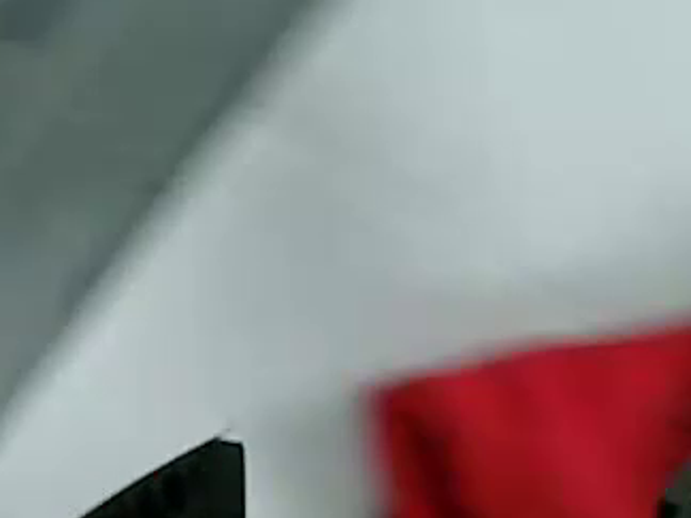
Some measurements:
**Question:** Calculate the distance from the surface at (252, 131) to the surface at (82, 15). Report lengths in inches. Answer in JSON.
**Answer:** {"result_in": 26.1}

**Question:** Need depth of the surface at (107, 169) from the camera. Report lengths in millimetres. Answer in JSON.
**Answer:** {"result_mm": 976}

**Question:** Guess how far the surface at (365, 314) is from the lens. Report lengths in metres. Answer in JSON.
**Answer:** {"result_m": 0.307}

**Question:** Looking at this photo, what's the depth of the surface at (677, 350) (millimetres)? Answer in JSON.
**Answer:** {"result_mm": 276}

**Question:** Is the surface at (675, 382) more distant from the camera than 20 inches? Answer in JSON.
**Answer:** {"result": false}

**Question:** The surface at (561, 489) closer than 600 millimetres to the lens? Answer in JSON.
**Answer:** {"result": true}

